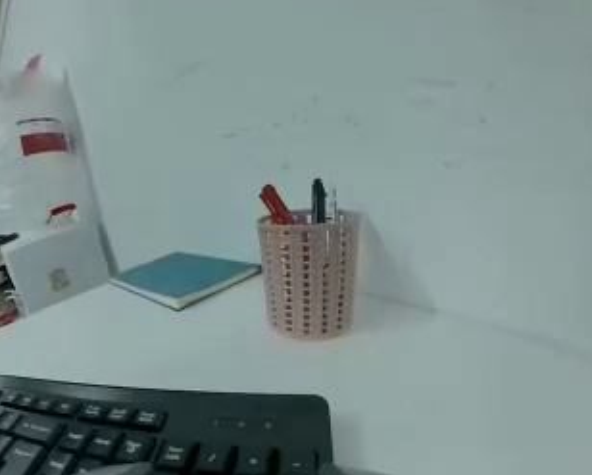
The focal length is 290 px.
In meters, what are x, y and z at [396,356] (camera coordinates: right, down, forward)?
(0.083, 0.090, 0.218)

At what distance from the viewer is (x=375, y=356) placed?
0.720 feet

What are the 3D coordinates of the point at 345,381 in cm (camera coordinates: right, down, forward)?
(3.8, 10.0, 19.2)

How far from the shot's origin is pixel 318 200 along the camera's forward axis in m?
0.286

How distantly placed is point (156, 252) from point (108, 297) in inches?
9.65

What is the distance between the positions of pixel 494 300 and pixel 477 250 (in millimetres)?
48

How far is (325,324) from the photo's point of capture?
0.243 m

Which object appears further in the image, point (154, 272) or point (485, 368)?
point (154, 272)

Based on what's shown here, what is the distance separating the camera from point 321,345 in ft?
0.779

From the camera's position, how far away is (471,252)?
258 mm

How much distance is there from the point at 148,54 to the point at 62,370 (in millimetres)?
521

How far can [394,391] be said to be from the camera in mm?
180

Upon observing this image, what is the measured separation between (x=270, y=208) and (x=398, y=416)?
206 millimetres

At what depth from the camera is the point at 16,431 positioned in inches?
3.74

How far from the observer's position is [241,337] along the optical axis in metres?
0.253

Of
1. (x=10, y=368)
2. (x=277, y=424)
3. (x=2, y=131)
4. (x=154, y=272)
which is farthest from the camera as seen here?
(x=2, y=131)

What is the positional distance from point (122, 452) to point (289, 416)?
0.298ft

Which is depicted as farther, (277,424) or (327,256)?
(327,256)

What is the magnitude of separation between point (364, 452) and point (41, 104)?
3.445ft

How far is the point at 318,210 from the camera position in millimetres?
284

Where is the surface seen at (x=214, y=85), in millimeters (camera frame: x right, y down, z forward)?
(-103, -215, 391)

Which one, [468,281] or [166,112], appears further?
[166,112]

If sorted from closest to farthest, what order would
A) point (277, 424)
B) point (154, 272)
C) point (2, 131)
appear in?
point (277, 424)
point (154, 272)
point (2, 131)
